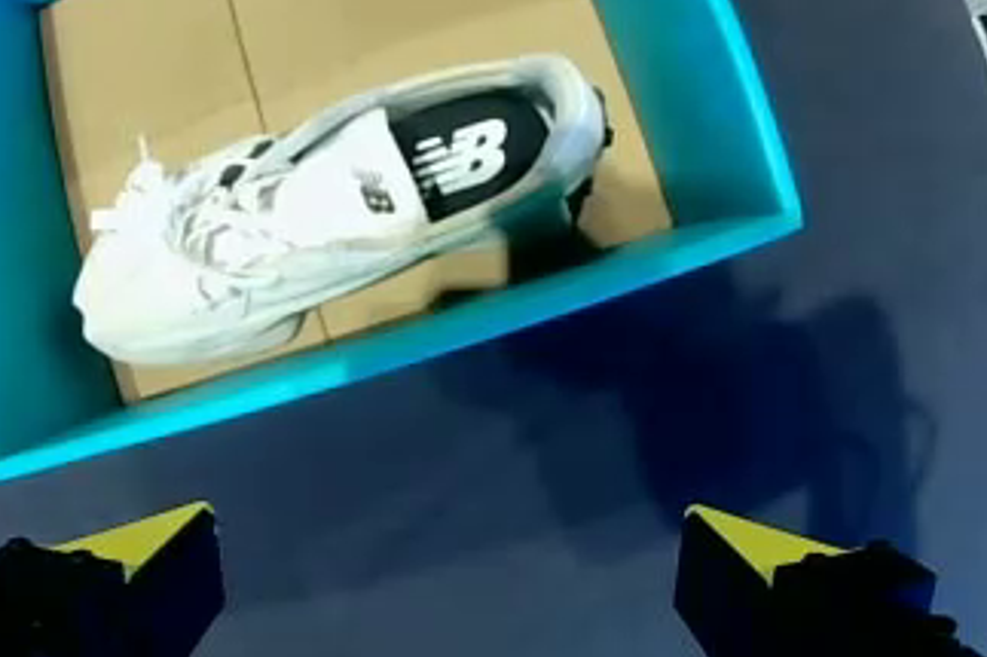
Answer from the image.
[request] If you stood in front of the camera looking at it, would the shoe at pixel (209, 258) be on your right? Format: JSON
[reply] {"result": "yes"}
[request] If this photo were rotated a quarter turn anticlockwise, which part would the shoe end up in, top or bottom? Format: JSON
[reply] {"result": "bottom"}
